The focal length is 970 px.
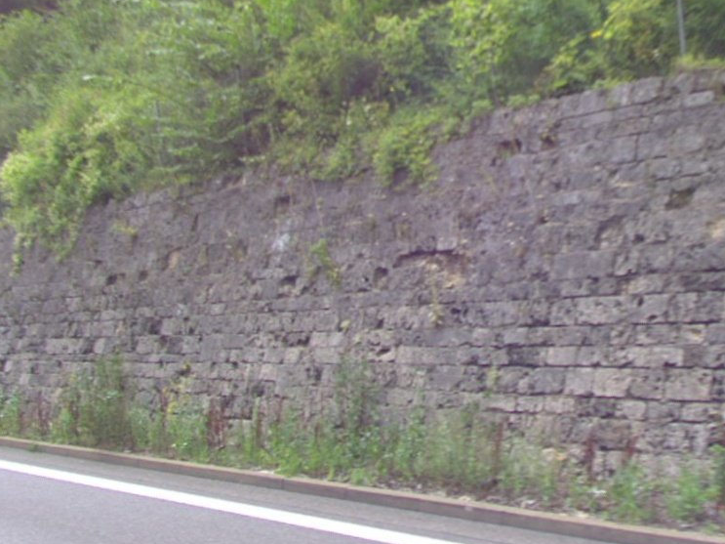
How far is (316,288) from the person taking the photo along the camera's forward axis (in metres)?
12.0

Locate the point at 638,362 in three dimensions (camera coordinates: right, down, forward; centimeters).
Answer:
(237, 76, 812)

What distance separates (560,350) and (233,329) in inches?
219

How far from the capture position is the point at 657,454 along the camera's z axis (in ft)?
25.3

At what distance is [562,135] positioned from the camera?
31.4 ft

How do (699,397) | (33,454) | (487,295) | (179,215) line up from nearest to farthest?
(699,397)
(487,295)
(33,454)
(179,215)

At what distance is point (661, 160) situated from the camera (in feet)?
28.1

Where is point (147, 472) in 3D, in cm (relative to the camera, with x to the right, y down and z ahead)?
(-249, 231, 1190)

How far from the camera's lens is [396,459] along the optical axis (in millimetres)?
9506

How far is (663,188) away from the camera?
842 cm

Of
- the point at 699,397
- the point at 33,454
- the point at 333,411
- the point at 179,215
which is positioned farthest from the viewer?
the point at 179,215

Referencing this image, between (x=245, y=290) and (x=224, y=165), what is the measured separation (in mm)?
2736

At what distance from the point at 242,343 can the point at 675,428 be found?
6.70 metres

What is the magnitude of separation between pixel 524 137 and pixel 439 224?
133 centimetres

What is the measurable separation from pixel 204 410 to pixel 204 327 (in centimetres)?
123

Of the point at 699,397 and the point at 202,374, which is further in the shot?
the point at 202,374

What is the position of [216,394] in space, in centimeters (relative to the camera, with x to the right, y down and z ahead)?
(-187, 156, 1312)

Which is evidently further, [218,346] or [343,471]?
[218,346]

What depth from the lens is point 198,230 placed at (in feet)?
48.0

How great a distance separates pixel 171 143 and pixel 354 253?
6.58 metres

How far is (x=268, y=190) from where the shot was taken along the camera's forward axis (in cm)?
1349

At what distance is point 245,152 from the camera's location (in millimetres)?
14014

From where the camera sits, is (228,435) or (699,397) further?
(228,435)
